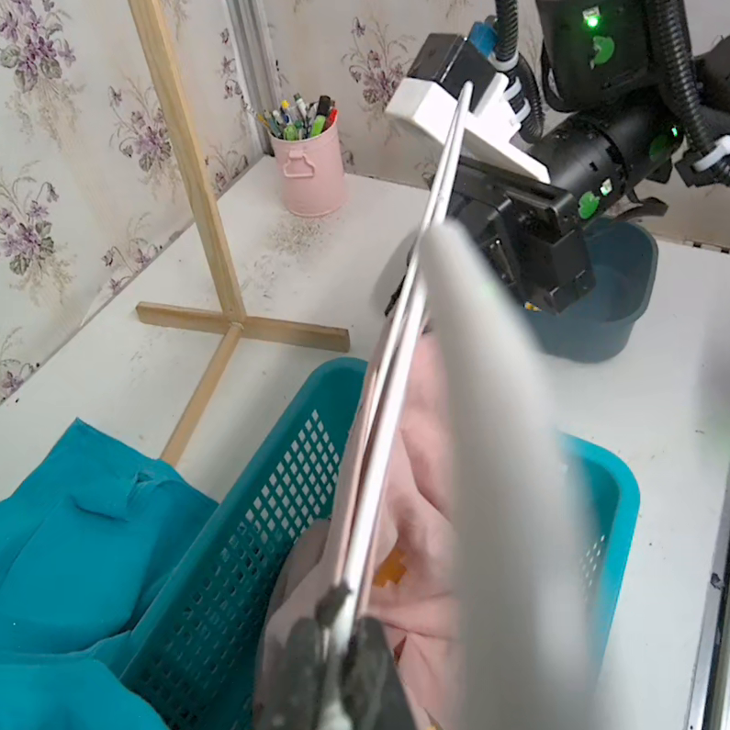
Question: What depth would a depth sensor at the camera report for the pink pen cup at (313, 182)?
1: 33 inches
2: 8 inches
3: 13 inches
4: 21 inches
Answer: 1: 33 inches

